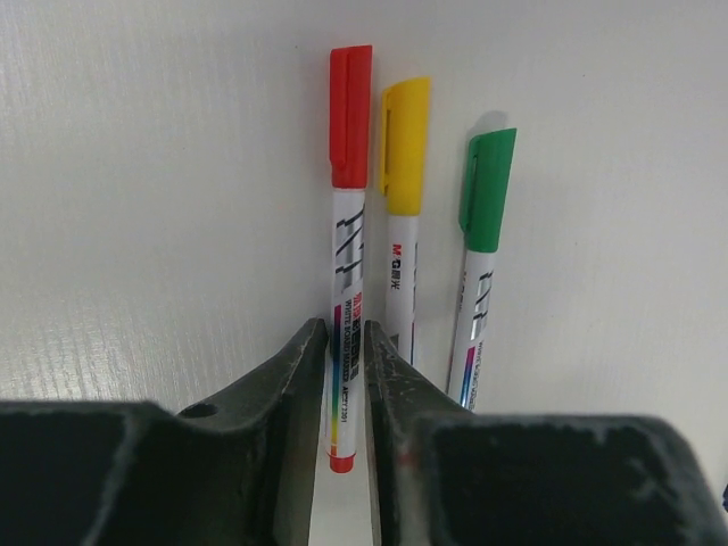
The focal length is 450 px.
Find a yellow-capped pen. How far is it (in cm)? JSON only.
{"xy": [405, 101], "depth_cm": 13.4}
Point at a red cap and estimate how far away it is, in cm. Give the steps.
Pixel: (349, 74)
Edges: (349, 188), (351, 47)
Apparent span = sqrt((351 - 349)**2 + (188 - 47)**2) = 141 px
Real span ~ 3.9 cm
Depth = focal length * real span / apparent span = 450 * 3.9 / 141 = 12.4 cm
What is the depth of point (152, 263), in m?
0.131
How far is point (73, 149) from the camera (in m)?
0.118
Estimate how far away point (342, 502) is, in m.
0.173
